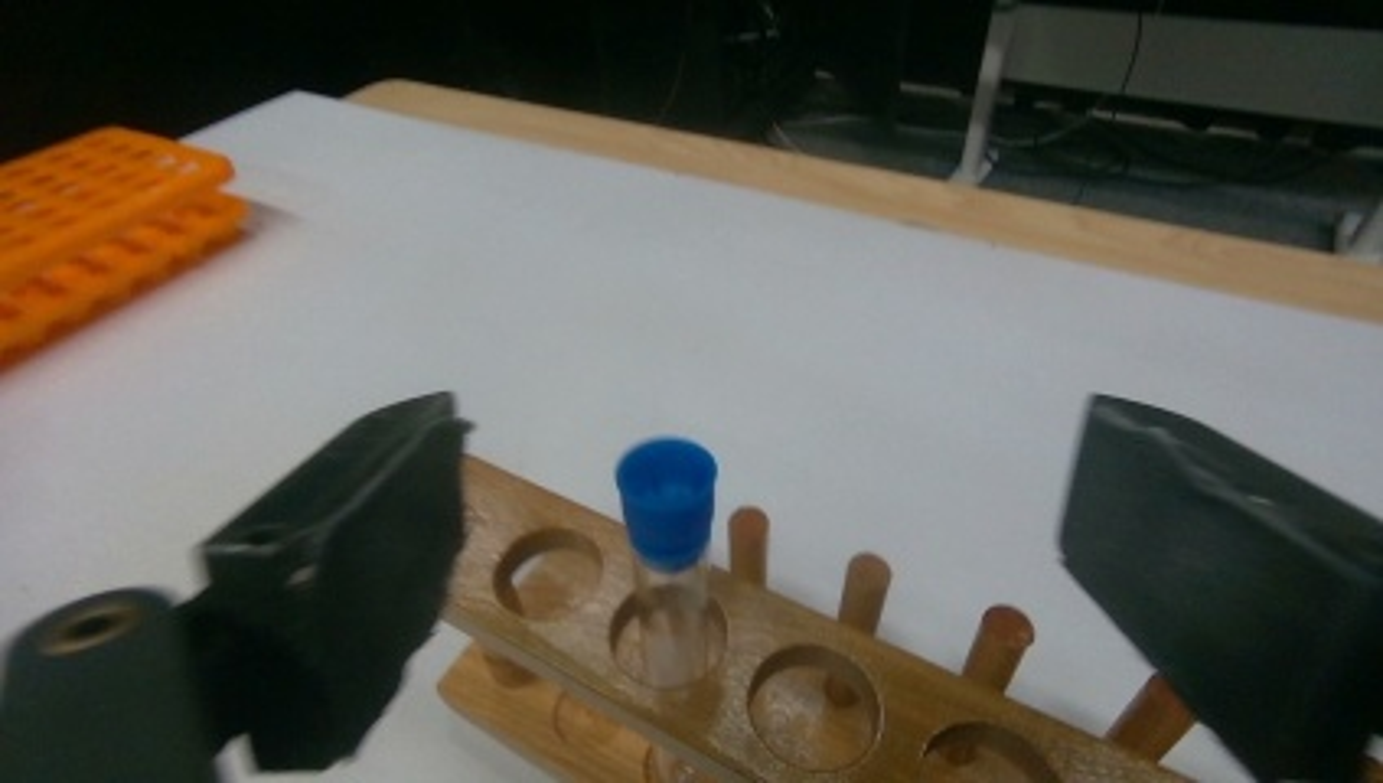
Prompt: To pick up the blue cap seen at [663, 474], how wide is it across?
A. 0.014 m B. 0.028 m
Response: A

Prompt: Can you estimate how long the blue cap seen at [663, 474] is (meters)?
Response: 0.022 m

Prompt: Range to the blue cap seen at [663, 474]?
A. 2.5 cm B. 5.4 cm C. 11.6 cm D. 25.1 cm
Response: C

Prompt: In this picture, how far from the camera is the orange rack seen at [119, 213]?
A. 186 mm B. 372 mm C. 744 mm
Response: B

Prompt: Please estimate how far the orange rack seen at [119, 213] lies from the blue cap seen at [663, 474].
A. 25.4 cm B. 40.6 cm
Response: B

